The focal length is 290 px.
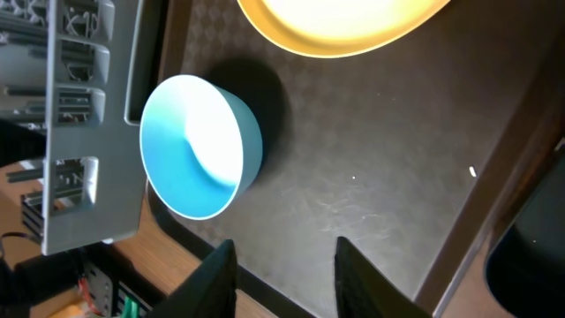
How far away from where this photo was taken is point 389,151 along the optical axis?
20.1 centimetres

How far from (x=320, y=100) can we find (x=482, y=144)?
0.11m

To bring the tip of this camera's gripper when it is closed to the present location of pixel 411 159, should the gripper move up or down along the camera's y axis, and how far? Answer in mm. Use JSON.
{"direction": "up", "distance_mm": 34}

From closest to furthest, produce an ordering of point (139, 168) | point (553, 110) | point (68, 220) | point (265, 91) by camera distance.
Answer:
point (553, 110) → point (265, 91) → point (68, 220) → point (139, 168)

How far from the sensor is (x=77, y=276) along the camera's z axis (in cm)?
41.4

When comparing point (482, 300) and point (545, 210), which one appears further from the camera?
point (482, 300)

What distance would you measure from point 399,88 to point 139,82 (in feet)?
0.81

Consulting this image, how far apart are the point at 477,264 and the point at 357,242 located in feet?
0.26

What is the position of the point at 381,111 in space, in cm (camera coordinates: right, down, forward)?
(7.1, -3.2, 20.0)

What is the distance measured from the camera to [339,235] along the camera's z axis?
0.752 ft

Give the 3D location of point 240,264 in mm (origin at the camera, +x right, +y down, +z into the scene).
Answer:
(-40, 108, 288)

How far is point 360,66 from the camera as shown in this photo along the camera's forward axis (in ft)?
0.67

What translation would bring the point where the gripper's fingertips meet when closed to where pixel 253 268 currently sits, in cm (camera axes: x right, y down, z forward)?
(-2.5, 7.3, 18.5)

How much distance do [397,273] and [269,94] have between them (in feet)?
0.56

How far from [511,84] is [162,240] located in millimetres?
362

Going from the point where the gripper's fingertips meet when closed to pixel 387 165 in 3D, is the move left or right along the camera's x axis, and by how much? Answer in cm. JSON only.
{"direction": "right", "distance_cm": 7.6}

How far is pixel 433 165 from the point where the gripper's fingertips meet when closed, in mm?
141

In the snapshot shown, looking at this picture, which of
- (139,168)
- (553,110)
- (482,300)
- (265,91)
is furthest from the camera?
(139,168)

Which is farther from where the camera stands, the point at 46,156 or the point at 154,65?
the point at 154,65

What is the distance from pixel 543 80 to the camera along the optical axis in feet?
0.51

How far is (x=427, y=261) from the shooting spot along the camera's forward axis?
0.20 metres

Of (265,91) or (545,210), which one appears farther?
(265,91)

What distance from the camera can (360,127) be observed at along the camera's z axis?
209mm

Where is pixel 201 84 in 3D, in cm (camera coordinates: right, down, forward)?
(-6.2, -5.9, 22.8)

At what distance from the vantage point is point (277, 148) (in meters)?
0.25

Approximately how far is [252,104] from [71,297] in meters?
0.41

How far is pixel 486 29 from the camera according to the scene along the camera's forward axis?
0.17m
